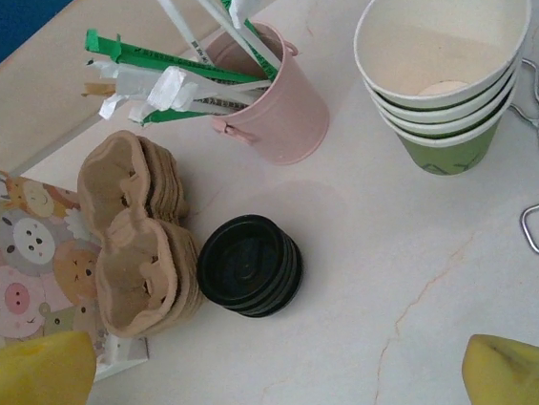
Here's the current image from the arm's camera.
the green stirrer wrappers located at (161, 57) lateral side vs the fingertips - Left.
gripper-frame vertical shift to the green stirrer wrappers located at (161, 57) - Up 5 cm.
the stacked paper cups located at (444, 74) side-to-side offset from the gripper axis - Right 13 cm.
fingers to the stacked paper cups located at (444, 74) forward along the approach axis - 24 cm.
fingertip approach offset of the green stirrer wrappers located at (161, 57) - 26 cm.
